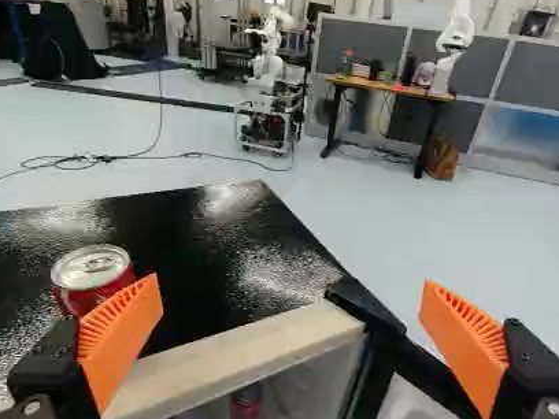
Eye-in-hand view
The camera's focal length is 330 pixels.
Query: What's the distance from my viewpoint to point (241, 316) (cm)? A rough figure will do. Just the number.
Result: 37
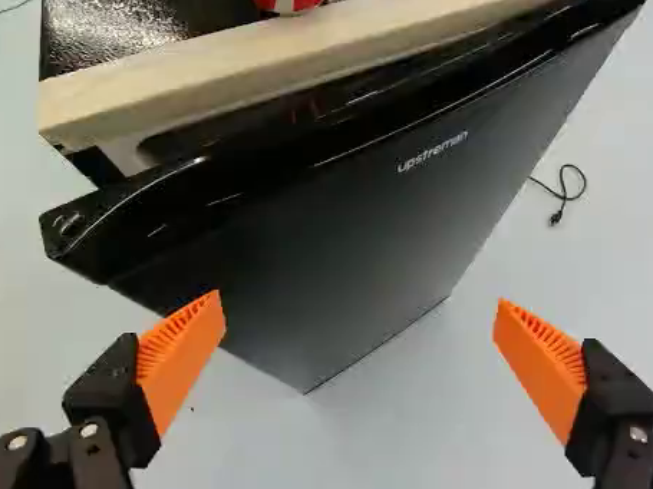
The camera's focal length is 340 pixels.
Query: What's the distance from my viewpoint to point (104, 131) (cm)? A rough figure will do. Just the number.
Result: 23
